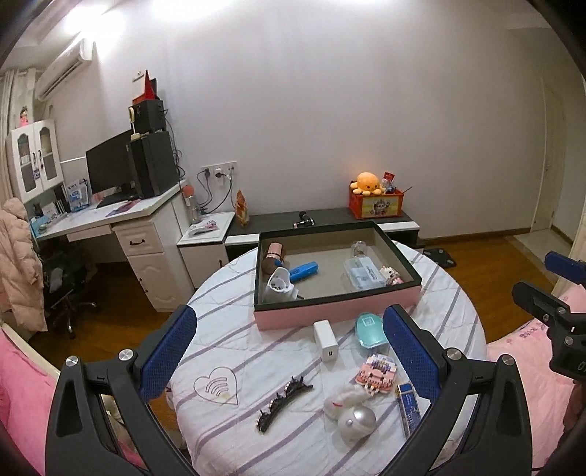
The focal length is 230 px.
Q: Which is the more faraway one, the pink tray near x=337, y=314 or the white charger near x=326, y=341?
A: pink tray
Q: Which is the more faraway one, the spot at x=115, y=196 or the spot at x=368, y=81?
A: spot at x=115, y=196
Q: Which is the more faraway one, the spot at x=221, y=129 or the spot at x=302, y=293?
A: spot at x=221, y=129
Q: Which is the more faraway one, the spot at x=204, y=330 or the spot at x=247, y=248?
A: spot at x=247, y=248
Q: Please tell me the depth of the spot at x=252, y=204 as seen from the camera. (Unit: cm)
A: 154.0
